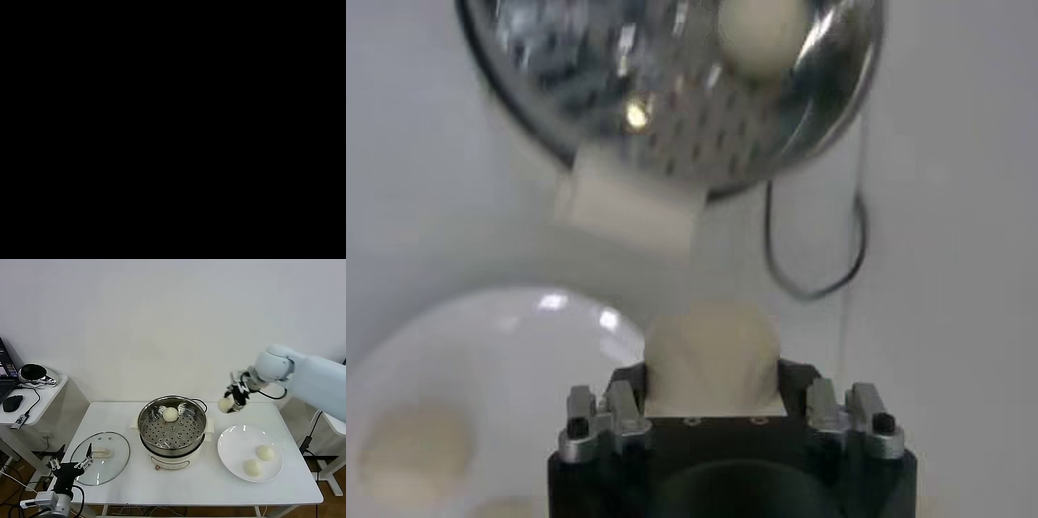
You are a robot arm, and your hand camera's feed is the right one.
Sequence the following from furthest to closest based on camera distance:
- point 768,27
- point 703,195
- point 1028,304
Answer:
point 1028,304, point 768,27, point 703,195

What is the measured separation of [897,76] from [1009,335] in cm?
41.0

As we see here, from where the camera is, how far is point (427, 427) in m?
0.40

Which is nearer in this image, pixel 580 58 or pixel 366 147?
pixel 580 58

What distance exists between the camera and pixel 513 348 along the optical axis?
0.43 m

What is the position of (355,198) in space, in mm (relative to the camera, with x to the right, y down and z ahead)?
(-292, -53, 400)

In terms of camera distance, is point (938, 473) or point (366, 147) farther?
point (938, 473)

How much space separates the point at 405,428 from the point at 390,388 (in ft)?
0.12

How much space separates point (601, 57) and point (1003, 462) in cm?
74.5

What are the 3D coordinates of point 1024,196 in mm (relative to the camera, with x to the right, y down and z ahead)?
(514, -97, 712)

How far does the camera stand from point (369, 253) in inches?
15.76

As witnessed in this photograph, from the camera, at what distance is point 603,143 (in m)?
0.33

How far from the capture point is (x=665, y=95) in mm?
353

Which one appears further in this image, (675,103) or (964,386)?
(964,386)

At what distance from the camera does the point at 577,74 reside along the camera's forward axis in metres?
0.33

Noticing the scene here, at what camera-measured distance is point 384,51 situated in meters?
0.42

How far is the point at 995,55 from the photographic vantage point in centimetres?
71.1

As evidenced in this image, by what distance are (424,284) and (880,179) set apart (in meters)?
0.54

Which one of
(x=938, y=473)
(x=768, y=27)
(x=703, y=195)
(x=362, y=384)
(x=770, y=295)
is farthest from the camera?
(x=938, y=473)

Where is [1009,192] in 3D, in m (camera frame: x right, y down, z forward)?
(0.481, -0.102, 0.699)

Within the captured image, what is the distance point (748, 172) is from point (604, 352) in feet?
0.74

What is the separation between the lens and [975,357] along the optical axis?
2.129ft

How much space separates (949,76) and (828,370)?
18.27 inches
